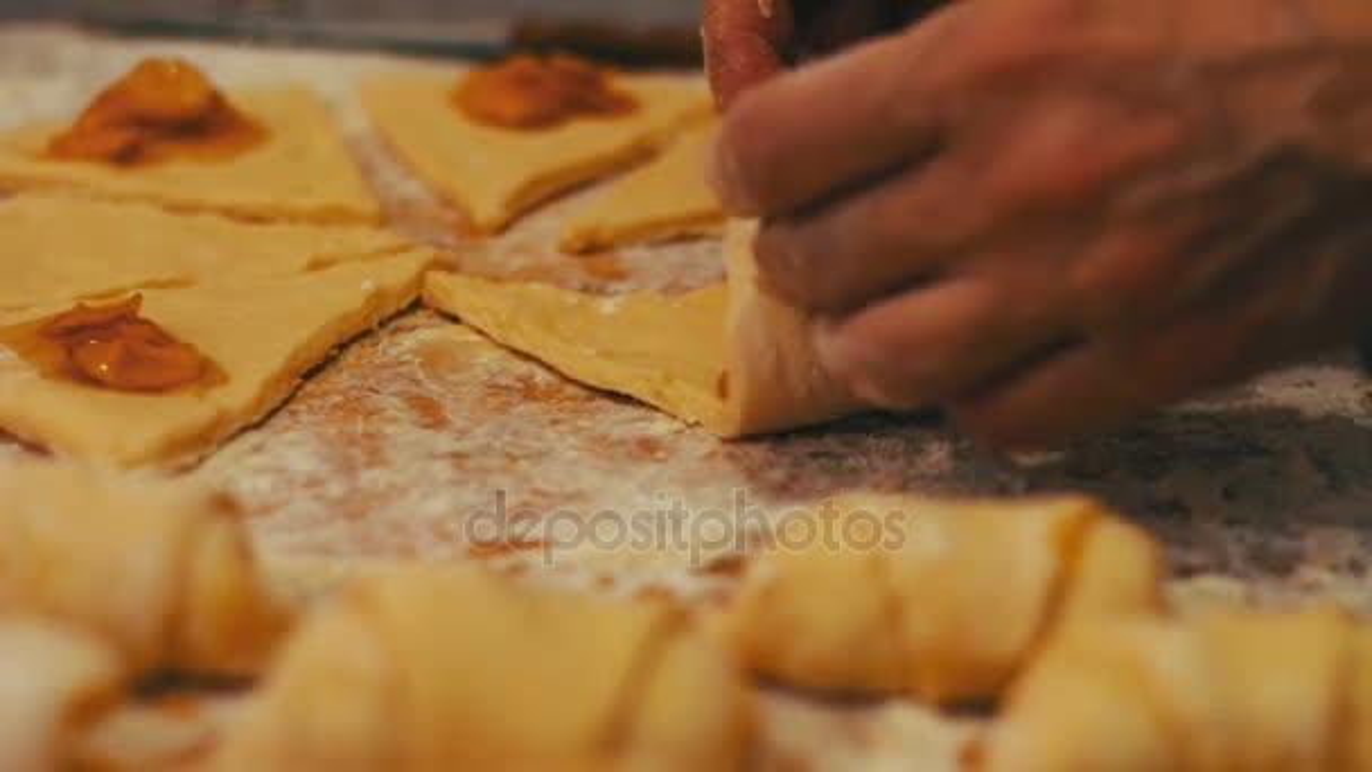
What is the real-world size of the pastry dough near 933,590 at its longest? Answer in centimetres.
6.0 cm or so.
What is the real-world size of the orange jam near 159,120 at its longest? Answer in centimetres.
4.7 cm or so.
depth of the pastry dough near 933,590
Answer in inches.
12.9 in or so.
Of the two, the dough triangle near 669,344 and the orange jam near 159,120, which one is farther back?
My answer is the orange jam.
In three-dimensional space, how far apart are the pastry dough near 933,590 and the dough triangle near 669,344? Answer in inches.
Around 4.7 in.
